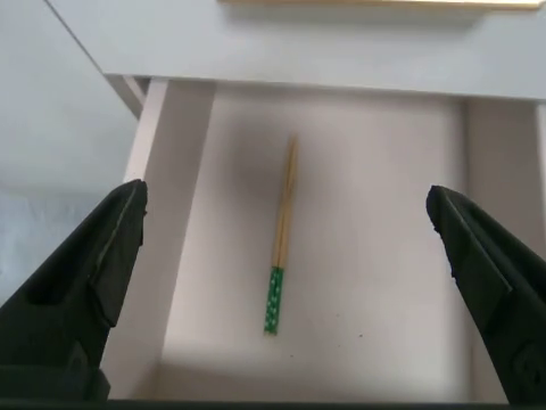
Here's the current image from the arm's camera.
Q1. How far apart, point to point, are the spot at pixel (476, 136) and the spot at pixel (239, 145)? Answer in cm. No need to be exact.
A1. Approximately 28cm

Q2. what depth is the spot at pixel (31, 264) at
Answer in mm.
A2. Approximately 892mm

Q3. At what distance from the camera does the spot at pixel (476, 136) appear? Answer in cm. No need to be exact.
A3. Approximately 43cm

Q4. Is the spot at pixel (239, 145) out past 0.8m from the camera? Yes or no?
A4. No

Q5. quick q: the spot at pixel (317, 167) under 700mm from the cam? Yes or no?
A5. Yes

